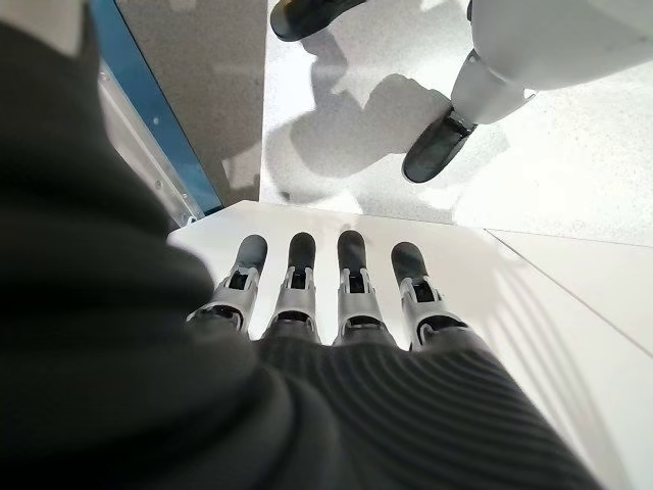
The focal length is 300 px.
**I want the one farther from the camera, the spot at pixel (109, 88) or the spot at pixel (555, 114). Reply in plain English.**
Of the spot at pixel (109, 88) and the spot at pixel (555, 114), the one sitting further away is the spot at pixel (555, 114).

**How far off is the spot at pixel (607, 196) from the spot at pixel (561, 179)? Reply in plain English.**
Measured in 3D, the distance from the spot at pixel (561, 179) to the spot at pixel (607, 196) is 7.6 centimeters.

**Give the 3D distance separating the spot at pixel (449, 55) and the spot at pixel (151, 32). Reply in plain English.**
Measured point to point, the spot at pixel (449, 55) and the spot at pixel (151, 32) are 54.5 centimeters apart.

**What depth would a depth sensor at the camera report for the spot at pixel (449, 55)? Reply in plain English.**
The depth of the spot at pixel (449, 55) is 49.0 centimeters.

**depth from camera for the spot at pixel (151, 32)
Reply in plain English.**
The distance from the camera to the spot at pixel (151, 32) comes out to 58.9 centimeters.

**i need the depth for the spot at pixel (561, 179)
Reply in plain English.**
The camera sees the spot at pixel (561, 179) at a depth of 49.9 centimeters.

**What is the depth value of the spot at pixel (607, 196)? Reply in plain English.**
The photo places the spot at pixel (607, 196) at a depth of 48.9 centimeters.

